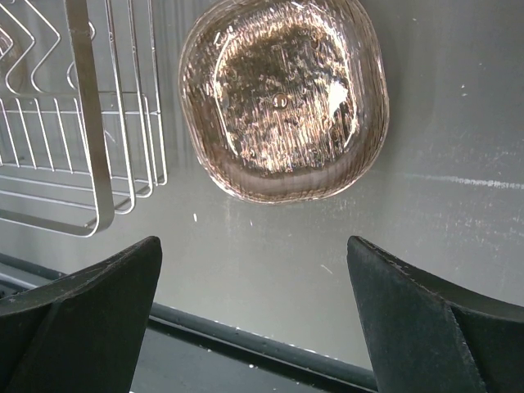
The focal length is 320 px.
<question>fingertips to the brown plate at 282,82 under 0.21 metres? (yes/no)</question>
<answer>Yes</answer>
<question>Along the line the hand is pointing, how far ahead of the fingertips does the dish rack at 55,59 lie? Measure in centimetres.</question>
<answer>25.2</answer>
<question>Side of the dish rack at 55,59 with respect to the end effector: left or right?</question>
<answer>left</answer>
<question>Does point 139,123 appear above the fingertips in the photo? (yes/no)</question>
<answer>Yes</answer>
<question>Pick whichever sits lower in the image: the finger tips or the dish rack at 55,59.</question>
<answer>The finger tips</answer>
